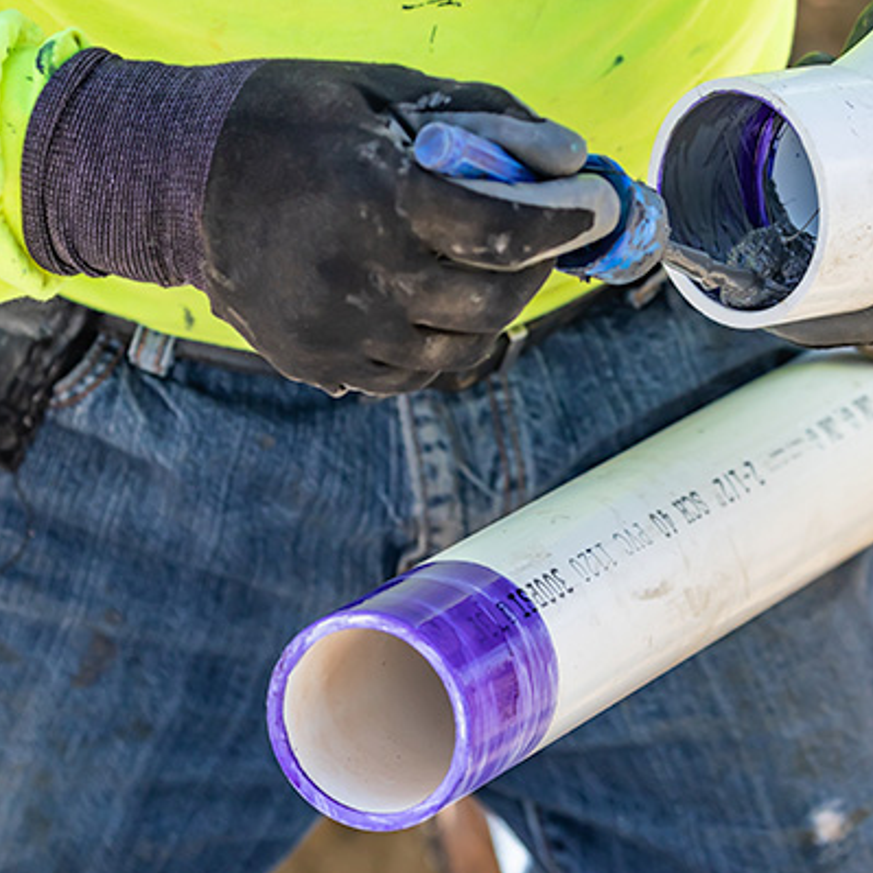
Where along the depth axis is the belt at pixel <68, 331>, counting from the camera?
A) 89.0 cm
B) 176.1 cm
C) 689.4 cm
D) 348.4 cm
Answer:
A)
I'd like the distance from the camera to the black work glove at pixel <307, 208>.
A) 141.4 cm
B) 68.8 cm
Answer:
B)
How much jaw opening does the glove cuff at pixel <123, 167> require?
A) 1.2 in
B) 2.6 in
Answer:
B)
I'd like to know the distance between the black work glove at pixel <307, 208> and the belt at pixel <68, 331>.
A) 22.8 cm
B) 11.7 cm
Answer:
A)
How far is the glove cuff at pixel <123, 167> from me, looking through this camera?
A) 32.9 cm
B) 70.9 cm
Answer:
B)
